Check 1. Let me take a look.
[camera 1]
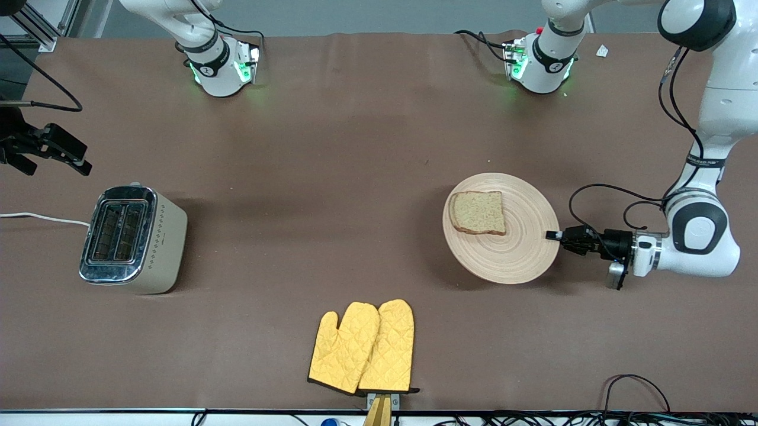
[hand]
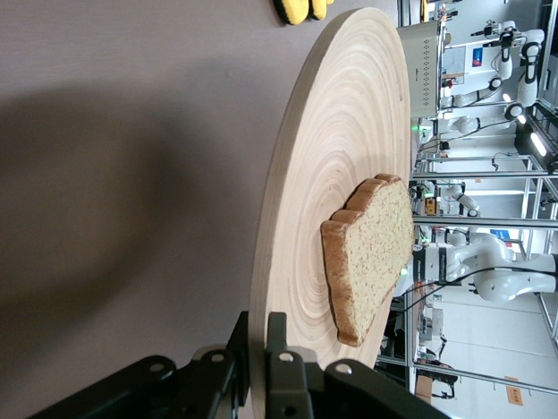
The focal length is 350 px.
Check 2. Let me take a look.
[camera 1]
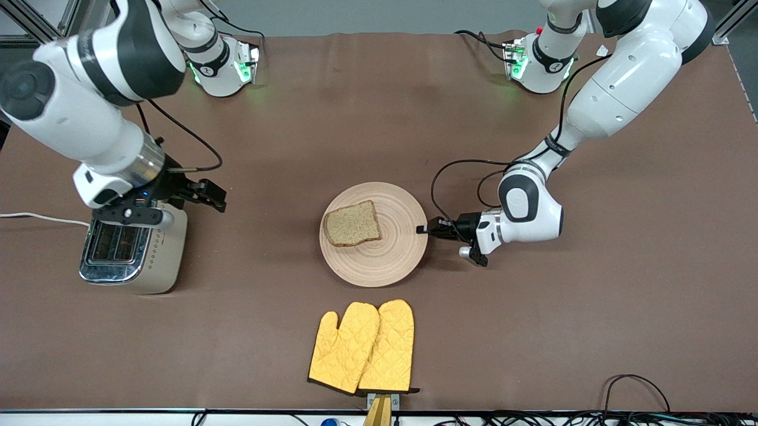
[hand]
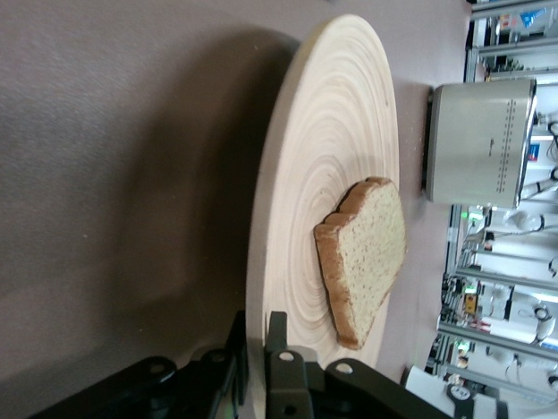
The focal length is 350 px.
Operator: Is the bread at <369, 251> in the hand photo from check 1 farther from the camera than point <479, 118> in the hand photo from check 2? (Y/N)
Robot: N
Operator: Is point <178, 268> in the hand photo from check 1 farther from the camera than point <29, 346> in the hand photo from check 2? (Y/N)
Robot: Y
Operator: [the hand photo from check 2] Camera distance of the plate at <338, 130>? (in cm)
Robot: Roughly 26.1 cm
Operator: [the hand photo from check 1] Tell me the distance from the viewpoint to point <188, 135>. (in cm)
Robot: Roughly 28.3 cm
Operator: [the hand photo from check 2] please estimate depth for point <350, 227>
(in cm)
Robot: Roughly 25.9 cm
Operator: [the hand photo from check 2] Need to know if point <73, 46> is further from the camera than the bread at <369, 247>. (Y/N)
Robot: N
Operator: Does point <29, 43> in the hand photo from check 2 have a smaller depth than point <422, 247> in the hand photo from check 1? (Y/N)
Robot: Y
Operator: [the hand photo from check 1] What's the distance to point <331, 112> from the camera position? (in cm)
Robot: Roughly 20.4 cm
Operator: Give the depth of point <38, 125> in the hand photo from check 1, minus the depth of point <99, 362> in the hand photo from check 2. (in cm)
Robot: 3.9 cm
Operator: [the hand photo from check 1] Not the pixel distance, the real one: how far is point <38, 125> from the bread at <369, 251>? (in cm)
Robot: Roughly 22.4 cm
